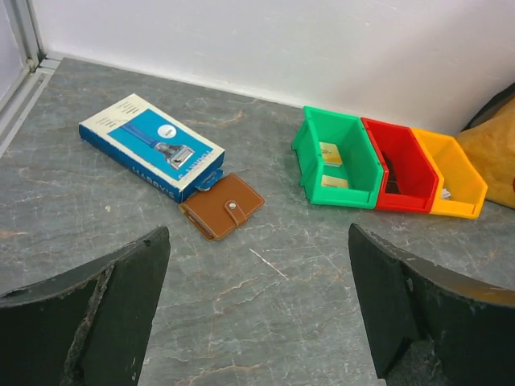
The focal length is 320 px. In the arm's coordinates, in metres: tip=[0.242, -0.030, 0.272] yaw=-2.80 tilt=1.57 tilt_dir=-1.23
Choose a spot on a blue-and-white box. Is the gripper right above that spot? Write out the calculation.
Blue-and-white box: pixel (174, 158)
Where the gripper would land: (190, 361)
Gap right in the picture ≈ -0.067 m
Gap up in the picture ≈ 0.264 m
Picture right, in the arm's axes = (cos(yaw), sin(yaw)) = (cos(-2.80), sin(-2.80)) = (-0.942, -0.335)
Picture up, in the arm's axes = (-sin(yaw), cos(yaw)) = (0.335, -0.942)
Move = gap right · picture right + gap up · picture up = -0.067 · (-0.942, -0.335) + 0.264 · (0.335, -0.942) = (0.152, -0.226) m
Goal = tip + move = (0.242, -0.030) + (0.152, -0.226) = (0.394, -0.256) m
Distance to move = √(0.152² + (-0.226)²) = 0.272 m
Lined up (within 0.02 m)? 0.272 ≥ 0.02, so no
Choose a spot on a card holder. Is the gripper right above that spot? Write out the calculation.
Card holder: pixel (219, 209)
Where the gripper would land: (190, 361)
Gap right in the picture ≈ 0.011 m
Gap up in the picture ≈ 0.197 m
Picture right, in the arm's axes = (cos(yaw), sin(yaw)) = (cos(-2.80), sin(-2.80)) = (-0.942, -0.335)
Picture up, in the arm's axes = (-sin(yaw), cos(yaw)) = (0.335, -0.942)
Move = gap right · picture right + gap up · picture up = 0.011 · (-0.942, -0.335) + 0.197 · (0.335, -0.942) = (0.056, -0.189) m
Goal = tip + move = (0.242, -0.030) + (0.056, -0.189) = (0.298, -0.219) m
Distance to move = √(0.056² + (-0.189)²) = 0.197 m
Lined up (within 0.02 m)? 0.197 ≥ 0.02, so no
